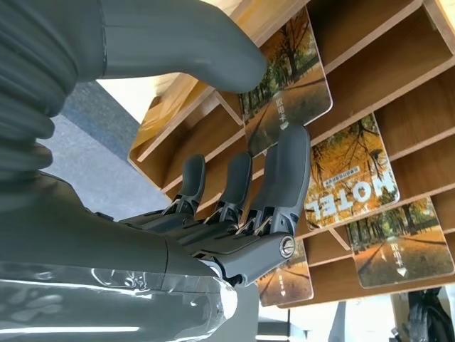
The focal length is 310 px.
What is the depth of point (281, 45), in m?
0.132
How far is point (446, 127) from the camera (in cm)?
11.4
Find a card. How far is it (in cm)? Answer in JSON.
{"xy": [399, 249], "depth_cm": 14.6}
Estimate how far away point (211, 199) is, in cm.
18.5
